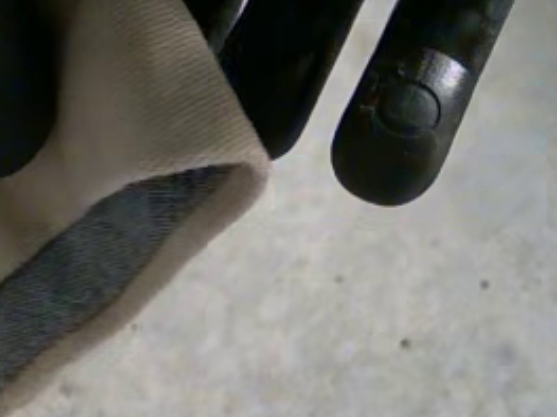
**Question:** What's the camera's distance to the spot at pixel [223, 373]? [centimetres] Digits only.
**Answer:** 63.5

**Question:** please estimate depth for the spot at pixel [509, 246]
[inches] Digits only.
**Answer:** 35.1

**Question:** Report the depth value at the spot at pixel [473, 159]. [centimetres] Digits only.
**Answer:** 91.4

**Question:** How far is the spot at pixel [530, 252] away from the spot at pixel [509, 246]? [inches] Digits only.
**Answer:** 1.1

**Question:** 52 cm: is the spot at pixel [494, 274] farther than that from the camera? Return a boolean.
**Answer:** True

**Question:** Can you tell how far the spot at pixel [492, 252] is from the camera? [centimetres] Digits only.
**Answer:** 87.1

